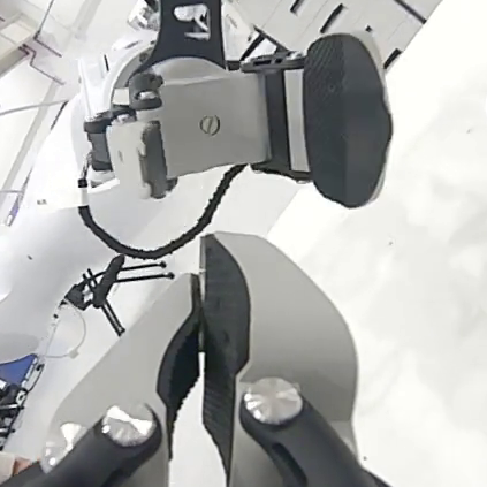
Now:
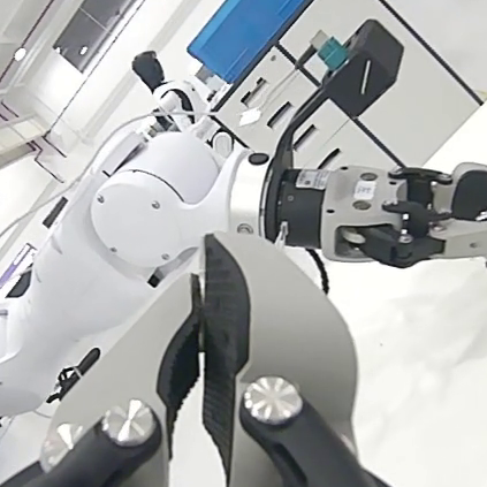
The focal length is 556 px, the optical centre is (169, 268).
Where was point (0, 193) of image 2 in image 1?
[2, 106]
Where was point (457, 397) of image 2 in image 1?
[479, 309]
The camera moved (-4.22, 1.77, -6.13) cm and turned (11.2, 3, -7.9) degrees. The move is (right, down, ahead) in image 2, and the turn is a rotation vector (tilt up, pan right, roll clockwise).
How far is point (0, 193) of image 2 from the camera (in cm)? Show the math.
Match in image 1: (2, 106)
Lens distortion: small
Without the rotation = (2, 106) rotated by (-11.2, -3, 7.9) degrees = (-7, 194)
Parallax in x = -7 − 0 = -7 px, too small to triangulate
Depth ≈ 573.9 cm
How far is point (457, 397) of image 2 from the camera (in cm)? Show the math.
Match in image 1: (479, 309)
Lens distortion: small
Without the rotation = (479, 309) rotated by (-11.2, -3, 7.9) degrees = (438, 460)
Parallax in y = 460 − 397 = 63 px
Pixels from centre = 460 − 268 = 192 px
Depth = (focal length × move down − pixels from centre × move ahead) ÷ parallax = (556 × 1.77 − 192 × (-6.13)) ÷ 63 = (984.12 − (-1176.96)) ÷ 63 = 2161.08 ÷ 63 = 34.3 cm
